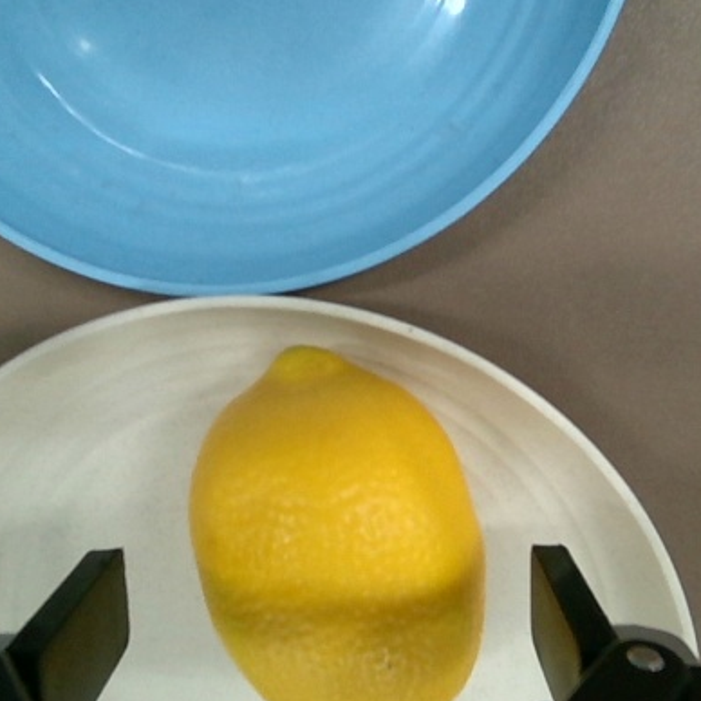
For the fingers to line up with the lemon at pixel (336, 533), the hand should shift 0.3 cm right.
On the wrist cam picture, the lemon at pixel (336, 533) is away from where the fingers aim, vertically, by 1.7 cm up.
